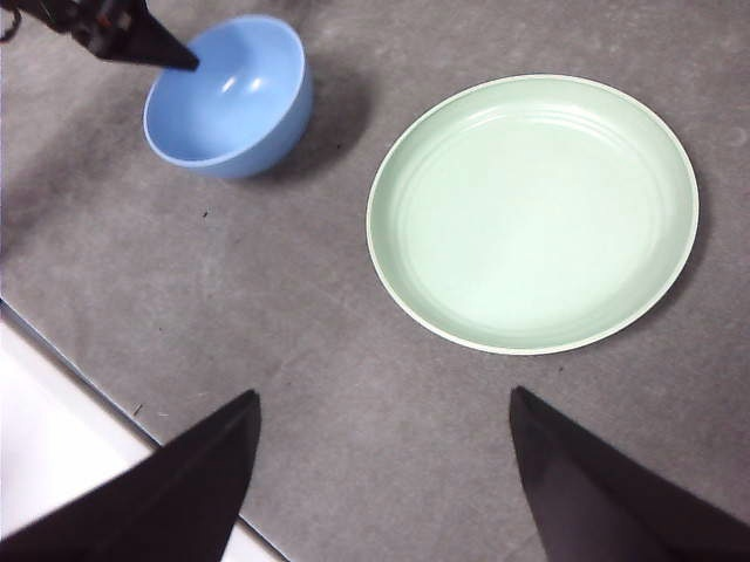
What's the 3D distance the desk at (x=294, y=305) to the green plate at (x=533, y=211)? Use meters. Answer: 0.177 m
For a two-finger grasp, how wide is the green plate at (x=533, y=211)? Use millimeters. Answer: 199 mm
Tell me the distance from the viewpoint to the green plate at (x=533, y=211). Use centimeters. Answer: 35.0 cm
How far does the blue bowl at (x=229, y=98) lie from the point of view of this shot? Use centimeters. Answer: 46.1 cm
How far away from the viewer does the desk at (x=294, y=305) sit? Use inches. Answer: 14.8 in
